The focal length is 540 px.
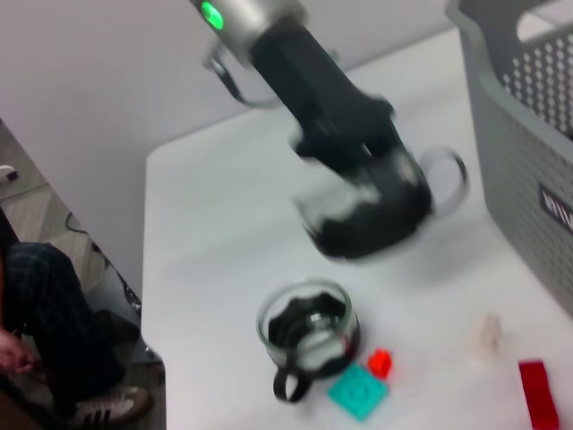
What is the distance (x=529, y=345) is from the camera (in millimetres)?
382

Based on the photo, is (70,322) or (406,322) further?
(70,322)

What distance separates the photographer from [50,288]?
1.206m

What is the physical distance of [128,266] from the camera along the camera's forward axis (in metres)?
0.950

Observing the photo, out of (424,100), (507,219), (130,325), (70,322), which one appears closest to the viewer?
(507,219)

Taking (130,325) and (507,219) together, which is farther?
(130,325)

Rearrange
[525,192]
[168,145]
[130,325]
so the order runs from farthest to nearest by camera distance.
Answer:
[130,325], [168,145], [525,192]

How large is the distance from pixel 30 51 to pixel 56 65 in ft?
0.112

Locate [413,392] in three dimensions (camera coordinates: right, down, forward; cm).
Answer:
(8.5, 12.3, 38.5)

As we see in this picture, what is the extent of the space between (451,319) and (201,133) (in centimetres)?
51.5

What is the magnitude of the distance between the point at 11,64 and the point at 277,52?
0.478 meters

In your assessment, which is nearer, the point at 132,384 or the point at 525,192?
the point at 525,192

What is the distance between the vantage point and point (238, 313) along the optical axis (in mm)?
503

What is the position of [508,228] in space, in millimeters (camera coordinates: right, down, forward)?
(175, 9, 444)

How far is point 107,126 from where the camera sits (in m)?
0.786

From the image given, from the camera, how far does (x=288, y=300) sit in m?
0.439

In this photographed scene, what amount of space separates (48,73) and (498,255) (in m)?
0.603

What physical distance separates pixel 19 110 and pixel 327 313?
550mm

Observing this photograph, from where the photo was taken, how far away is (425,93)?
68.8cm

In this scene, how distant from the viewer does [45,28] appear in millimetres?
689

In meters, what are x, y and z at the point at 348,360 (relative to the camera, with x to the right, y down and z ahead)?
(0.042, 0.106, 0.405)

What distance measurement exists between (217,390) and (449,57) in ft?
1.761

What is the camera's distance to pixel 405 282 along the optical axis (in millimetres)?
463
